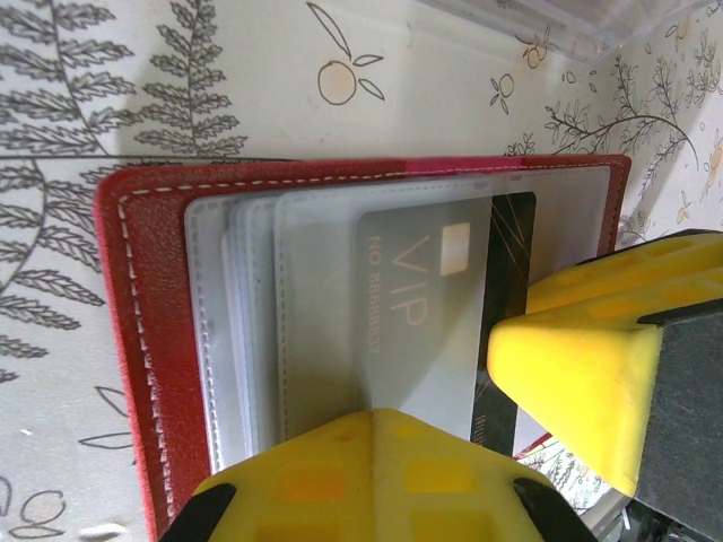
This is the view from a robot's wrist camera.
Input: Can you tell how far pixel 210,298 is from the camera?
Output: 7.3cm.
Input: Pixel 593,392 and pixel 477,466: which of them is farther from the lens?
Output: Pixel 593,392.
Input: Do you think pixel 145,133 or pixel 394,258 is closer to the camera?
Output: Pixel 145,133.
Input: Give the depth of pixel 88,123 relative to the camera.
Output: 6.1cm.
Input: distance camera pixel 423,370
Output: 10.3cm.
